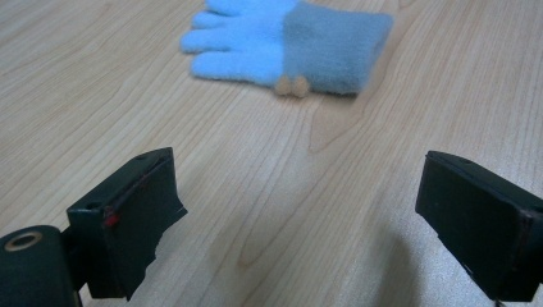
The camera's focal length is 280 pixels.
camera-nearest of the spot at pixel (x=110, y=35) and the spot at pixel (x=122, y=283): the spot at pixel (x=122, y=283)
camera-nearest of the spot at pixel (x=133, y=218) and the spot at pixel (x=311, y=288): the spot at pixel (x=133, y=218)
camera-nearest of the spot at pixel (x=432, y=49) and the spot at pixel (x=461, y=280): the spot at pixel (x=461, y=280)
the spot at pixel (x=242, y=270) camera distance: 0.107 m
